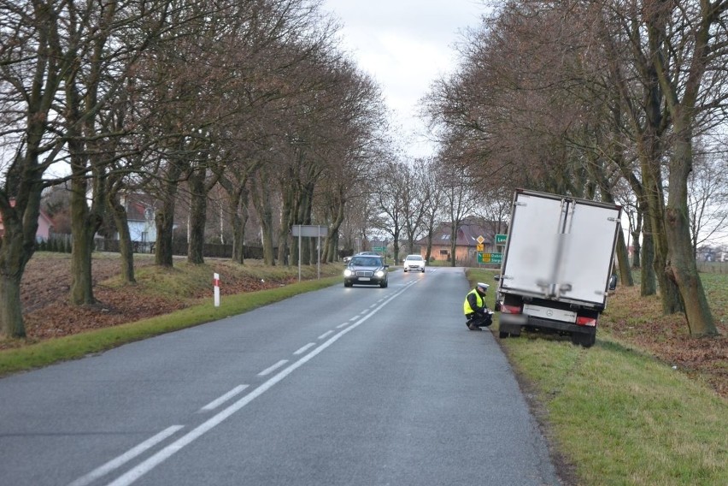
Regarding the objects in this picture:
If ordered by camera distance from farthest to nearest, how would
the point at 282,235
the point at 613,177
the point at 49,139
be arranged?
the point at 282,235
the point at 613,177
the point at 49,139

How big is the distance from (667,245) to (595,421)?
47.3 ft

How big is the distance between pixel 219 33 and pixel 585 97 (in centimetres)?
1063

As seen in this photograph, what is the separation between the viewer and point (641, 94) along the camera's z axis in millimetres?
26641

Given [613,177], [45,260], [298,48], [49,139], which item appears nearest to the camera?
[49,139]

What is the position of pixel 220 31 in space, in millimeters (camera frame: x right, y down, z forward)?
(-3805, -5589, 22125)

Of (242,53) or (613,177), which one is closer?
(242,53)

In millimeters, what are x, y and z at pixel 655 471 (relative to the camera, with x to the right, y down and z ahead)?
(2463, 1929, 7066)

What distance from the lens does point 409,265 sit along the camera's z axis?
71188 mm

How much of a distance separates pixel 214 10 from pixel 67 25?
3014 millimetres

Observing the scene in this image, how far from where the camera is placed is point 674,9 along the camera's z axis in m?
17.8

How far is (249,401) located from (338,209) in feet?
191

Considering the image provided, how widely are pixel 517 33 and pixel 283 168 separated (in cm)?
1939

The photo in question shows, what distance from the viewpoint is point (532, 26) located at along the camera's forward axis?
814 inches

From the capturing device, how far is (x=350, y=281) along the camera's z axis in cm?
4169

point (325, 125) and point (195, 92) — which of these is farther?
point (325, 125)

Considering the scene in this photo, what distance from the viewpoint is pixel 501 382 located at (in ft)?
40.2

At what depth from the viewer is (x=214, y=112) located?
63.5 ft

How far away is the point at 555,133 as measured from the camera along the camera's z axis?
87.7 feet

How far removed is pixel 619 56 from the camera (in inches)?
746

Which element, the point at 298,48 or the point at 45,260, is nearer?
the point at 298,48

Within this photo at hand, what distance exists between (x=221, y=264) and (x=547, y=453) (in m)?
38.2

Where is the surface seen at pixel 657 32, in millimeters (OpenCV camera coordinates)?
(6864, -4926, 19578)
